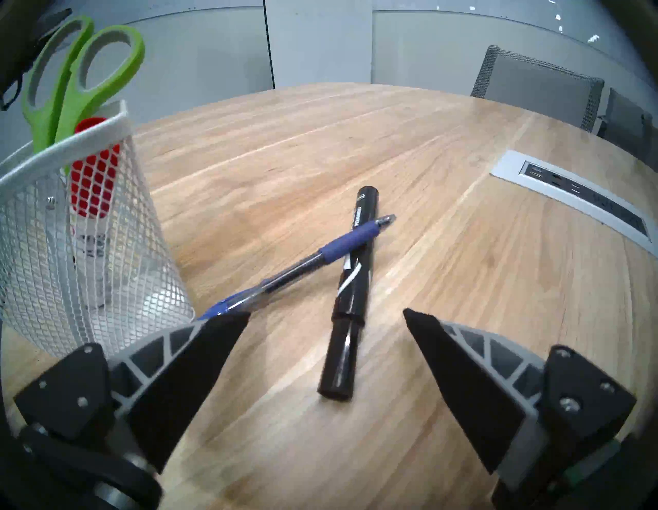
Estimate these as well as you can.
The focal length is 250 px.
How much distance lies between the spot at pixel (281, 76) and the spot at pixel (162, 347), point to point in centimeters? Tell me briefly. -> roughly 219.9 centimeters
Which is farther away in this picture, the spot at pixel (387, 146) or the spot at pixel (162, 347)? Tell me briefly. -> The spot at pixel (387, 146), it's more distant.
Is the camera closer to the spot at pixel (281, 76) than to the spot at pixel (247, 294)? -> No.
